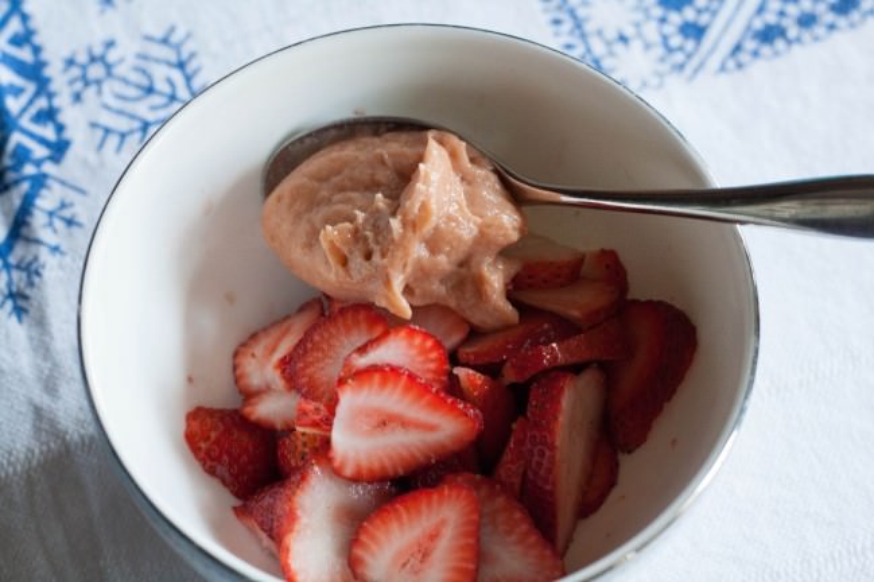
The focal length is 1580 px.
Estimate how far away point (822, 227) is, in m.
0.289
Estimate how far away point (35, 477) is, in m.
0.336
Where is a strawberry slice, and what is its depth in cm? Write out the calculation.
Pixel: (560, 449)
Edge pixels: (548, 539), (571, 373)
Size in pixels = sqrt((571 - 548)^2 + (539 - 373)^2) = 168 px
Physical size: about 3.2 cm
Depth = focal length * physical size / size in pixels = 1580 * 3.2 / 168 = 30.1 cm
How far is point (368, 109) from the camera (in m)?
0.334
